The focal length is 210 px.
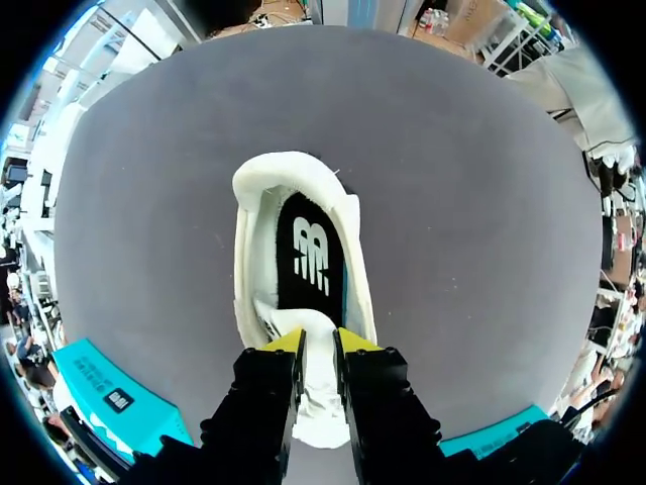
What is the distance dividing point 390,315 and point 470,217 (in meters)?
0.14

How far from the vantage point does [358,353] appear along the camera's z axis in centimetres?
8.0

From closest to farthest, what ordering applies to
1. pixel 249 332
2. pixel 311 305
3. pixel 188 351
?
pixel 249 332
pixel 311 305
pixel 188 351

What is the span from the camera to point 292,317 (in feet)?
0.40

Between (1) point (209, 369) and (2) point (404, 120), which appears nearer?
(2) point (404, 120)

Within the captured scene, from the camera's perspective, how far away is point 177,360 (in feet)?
0.72

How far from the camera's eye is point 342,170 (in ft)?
0.65

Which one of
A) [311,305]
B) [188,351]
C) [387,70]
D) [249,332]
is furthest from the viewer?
[188,351]

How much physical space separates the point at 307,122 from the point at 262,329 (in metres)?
0.20

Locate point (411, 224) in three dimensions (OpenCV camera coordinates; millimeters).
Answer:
(89, -22, 198)

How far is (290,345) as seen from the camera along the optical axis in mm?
87

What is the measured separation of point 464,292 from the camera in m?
0.20

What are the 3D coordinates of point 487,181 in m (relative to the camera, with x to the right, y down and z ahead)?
(0.199, -0.079, 0.190)

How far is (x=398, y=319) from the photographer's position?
20.2 centimetres

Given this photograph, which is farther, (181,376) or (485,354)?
(181,376)

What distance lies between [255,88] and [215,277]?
0.23 meters

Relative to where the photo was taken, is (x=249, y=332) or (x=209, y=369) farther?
(x=209, y=369)

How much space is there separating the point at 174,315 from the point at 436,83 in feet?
1.50

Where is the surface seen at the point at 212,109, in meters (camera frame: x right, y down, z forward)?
(-0.138, -0.175, 0.204)

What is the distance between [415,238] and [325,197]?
0.447 feet

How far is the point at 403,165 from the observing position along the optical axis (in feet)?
0.64

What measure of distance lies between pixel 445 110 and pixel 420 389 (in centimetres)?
34.7

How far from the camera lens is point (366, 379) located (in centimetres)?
6.5
